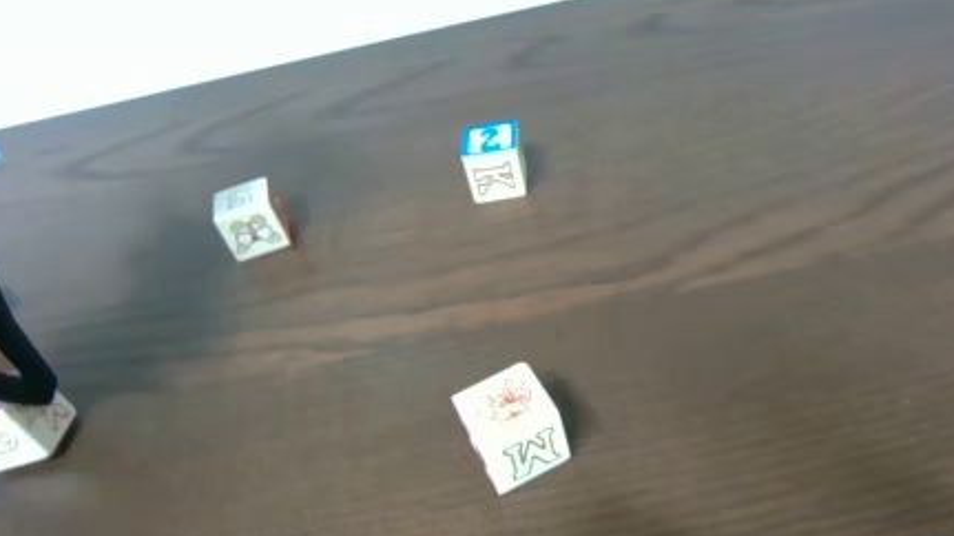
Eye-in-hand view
Input: How about the white block at (507,410), does it exceed 2.7 inches across?
Output: no
Input: How about the white cube at (253,222), does it exceed 0.81 inches across?
Output: yes
Input: What's the depth to the white block at (507,410) in inches?
Output: 10.0 inches
Input: Between the white block at (507,410) and the white cube at (253,222), how far is it in inches?
Output: 8.1 inches
